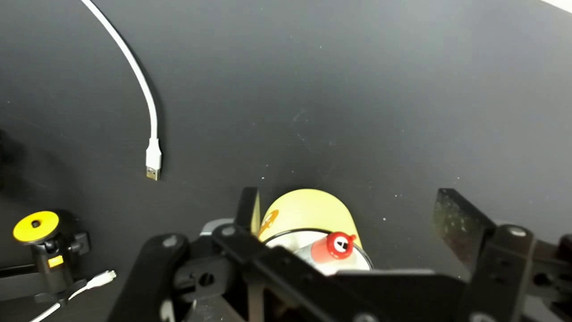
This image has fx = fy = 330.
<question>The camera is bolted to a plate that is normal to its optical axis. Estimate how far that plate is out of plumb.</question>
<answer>71 degrees</answer>
